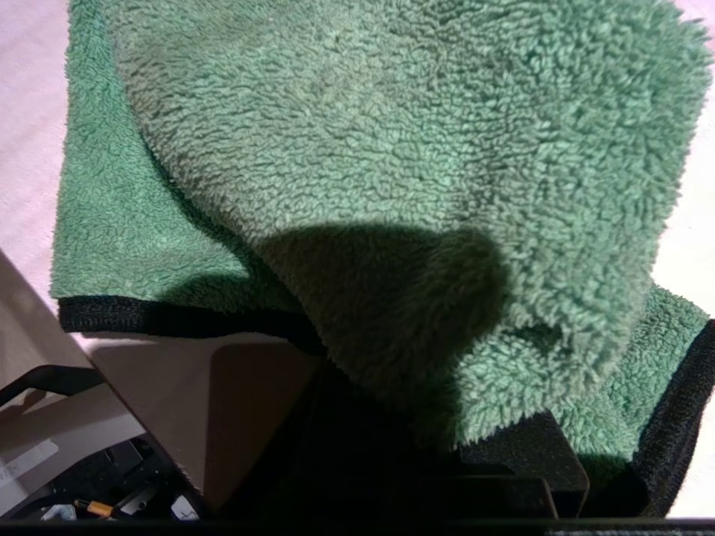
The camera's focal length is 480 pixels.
**Question:** Looking at this photo, what's the depth of pixel (88, 195)? [m]
**Answer:** approx. 0.112 m

**Question:** Okay, pixel (135, 150) versus pixel (706, 169): which one's closer to the camera?
**Answer:** pixel (135, 150)

**Question:** Compute the norm of the vector from pixel (135, 150) to pixel (147, 79). [m]
**Answer:** approx. 0.017 m

